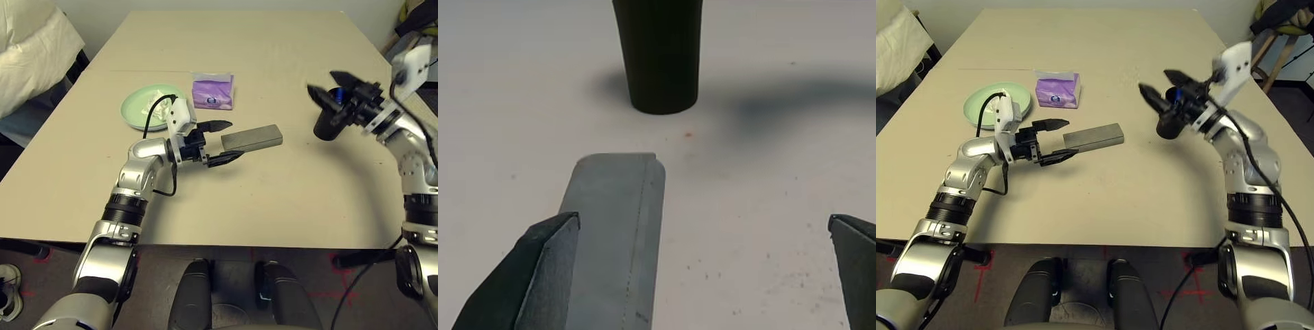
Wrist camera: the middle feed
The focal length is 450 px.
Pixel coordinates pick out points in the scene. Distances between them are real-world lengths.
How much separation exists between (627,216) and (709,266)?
0.050m

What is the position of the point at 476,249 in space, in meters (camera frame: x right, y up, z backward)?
(-0.105, -0.049, -0.256)

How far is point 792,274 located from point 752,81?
234mm

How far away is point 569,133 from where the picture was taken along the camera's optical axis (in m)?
0.360

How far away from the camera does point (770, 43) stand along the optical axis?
1.608 ft

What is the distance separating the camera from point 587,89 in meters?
0.427

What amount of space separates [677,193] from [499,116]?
0.198 metres

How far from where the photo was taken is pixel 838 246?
112 mm

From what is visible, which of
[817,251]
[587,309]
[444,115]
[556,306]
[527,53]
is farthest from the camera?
[527,53]

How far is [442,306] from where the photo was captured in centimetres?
22.2

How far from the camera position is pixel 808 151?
312 mm

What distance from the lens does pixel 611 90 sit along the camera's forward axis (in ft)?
1.380

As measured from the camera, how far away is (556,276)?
99 millimetres

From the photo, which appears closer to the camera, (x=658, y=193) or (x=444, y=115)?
(x=658, y=193)

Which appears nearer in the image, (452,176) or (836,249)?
(836,249)

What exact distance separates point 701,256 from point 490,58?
1.305 ft

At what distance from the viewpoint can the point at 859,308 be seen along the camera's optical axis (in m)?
0.099

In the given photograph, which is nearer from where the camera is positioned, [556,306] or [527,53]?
[556,306]

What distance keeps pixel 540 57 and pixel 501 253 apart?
12.47 inches

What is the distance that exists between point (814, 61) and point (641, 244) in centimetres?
31.1

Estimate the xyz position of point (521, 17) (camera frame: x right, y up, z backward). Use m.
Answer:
(-0.197, 0.214, -0.656)

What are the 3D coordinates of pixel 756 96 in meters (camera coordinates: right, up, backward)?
(0.087, 0.060, -0.388)

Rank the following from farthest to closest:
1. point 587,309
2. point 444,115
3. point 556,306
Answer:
point 444,115, point 587,309, point 556,306
